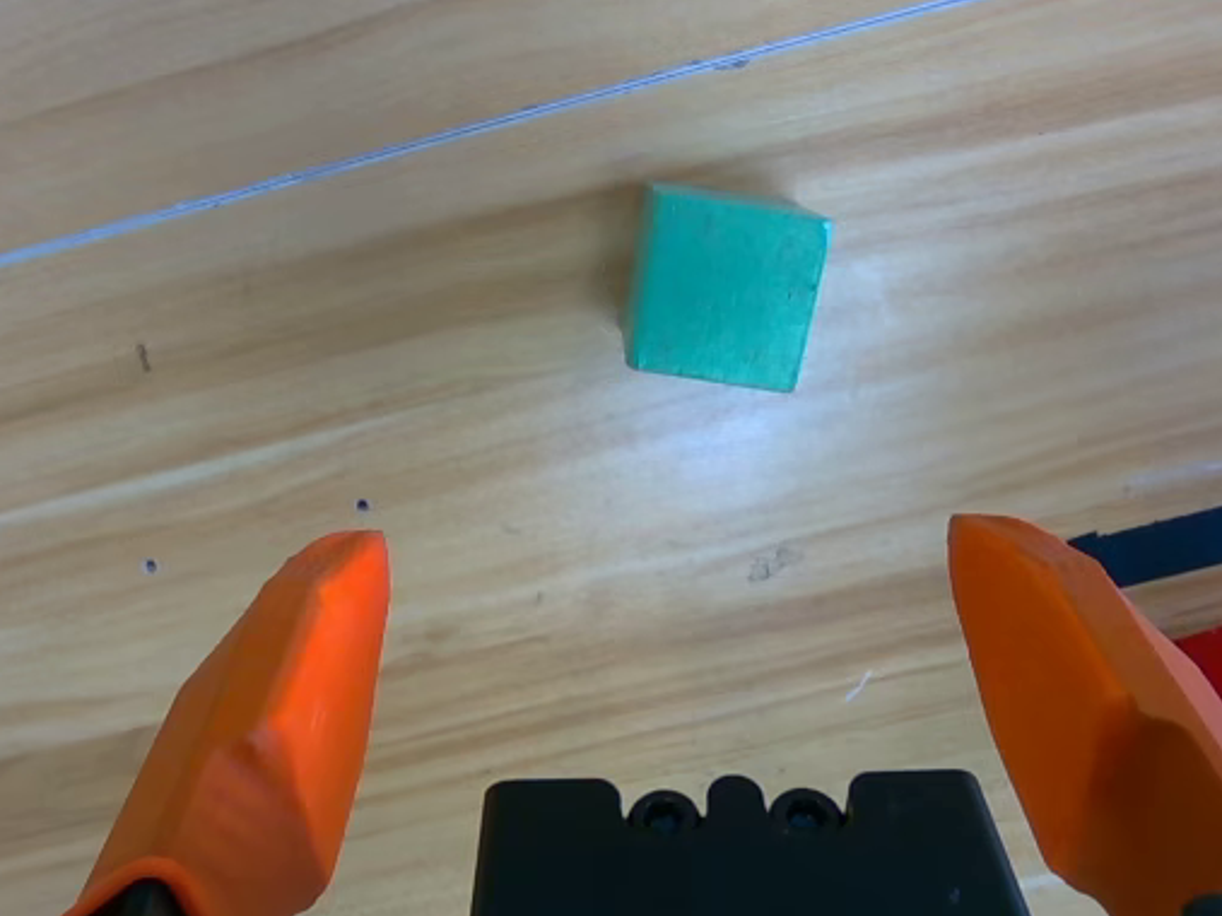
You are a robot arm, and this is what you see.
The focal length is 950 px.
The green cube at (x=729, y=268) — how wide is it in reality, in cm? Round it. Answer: 4 cm
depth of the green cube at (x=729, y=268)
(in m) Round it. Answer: 0.21 m
